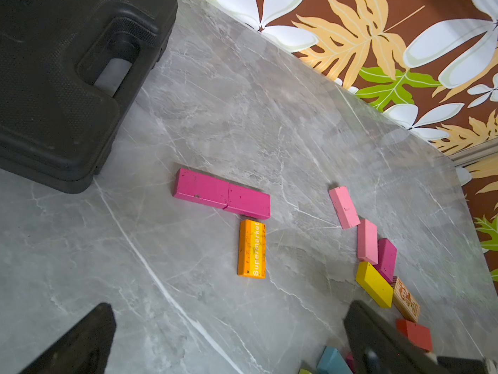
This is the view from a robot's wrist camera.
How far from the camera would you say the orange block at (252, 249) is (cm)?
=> ~26.6 centimeters
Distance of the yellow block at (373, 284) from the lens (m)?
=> ~0.342 meters
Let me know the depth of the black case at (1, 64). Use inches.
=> ~6.3 inches
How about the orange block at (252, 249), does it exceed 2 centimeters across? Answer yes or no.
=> yes
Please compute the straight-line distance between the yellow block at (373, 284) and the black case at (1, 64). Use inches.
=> ~18.0 inches
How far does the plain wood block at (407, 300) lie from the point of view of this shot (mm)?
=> ~366 millimeters
